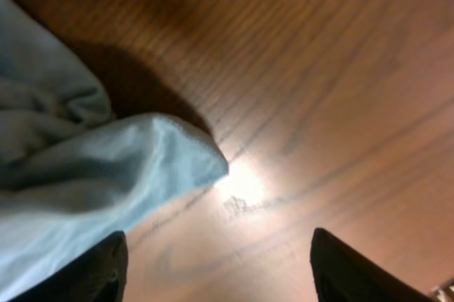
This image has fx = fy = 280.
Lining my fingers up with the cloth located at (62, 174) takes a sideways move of 8cm to the left.
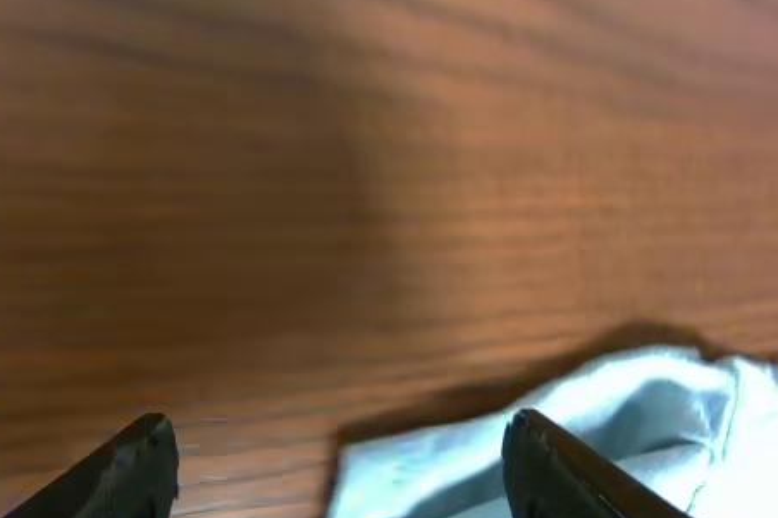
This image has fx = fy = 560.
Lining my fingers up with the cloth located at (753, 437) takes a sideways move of 14cm to the right.
